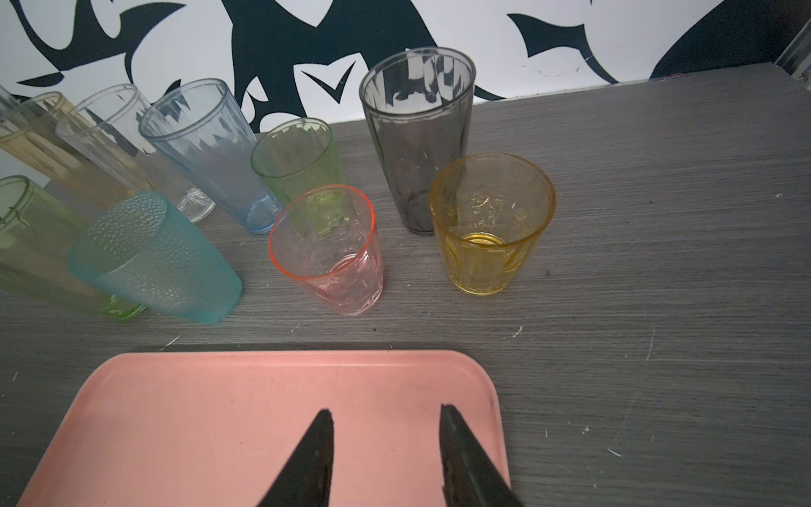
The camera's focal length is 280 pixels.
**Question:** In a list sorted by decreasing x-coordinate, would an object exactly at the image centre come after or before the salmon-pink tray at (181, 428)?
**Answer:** before

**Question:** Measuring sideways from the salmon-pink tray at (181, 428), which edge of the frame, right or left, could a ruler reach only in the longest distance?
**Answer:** right

